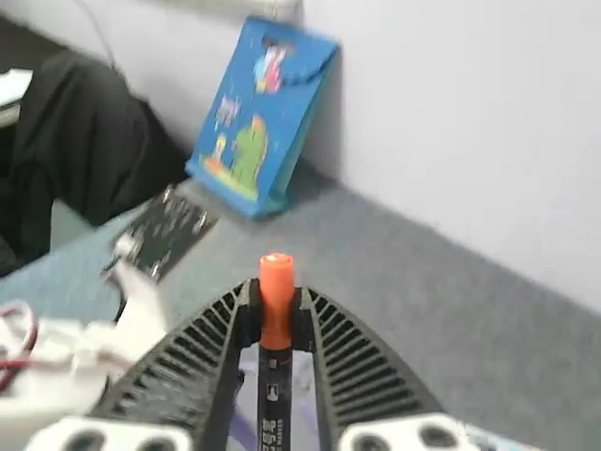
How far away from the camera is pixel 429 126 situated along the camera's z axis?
0.54 m

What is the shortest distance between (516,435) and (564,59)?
1.173ft

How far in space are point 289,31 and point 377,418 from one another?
63.6cm

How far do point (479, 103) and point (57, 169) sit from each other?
843mm

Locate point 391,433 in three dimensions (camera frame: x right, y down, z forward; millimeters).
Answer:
(14, 35, 72)

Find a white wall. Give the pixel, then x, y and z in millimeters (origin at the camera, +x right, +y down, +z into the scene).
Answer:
(452,122), at (173, -126, 518)

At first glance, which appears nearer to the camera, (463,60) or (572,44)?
(572,44)

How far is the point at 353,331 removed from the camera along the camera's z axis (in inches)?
4.06

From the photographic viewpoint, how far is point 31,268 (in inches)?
24.12

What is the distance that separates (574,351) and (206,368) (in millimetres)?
488

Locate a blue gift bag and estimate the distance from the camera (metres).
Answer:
[264,122], 0.639 metres

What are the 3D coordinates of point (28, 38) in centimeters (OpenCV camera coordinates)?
(-99.0, -65.8, 148.3)

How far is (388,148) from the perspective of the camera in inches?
23.91

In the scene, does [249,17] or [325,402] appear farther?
[249,17]

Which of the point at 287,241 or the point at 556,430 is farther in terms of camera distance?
the point at 287,241

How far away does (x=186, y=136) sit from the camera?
105.6 cm

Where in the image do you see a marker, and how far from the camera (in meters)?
[274, 281], 0.120 meters

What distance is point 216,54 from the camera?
0.81 meters

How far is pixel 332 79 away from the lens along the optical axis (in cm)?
62.1

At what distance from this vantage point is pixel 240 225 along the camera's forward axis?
2.135 feet
